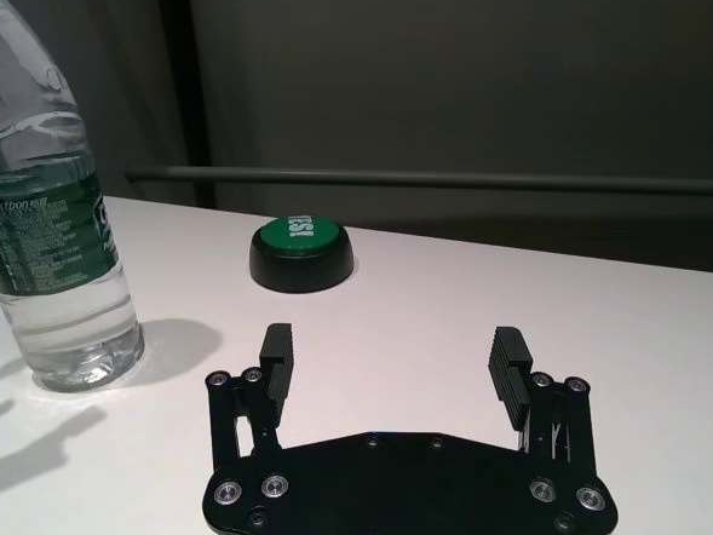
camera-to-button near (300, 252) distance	13.7 in
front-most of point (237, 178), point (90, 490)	Point (90, 490)
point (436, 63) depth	30.3 in
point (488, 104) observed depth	30.9 in
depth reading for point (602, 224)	33.0 in
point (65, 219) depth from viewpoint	8.8 in
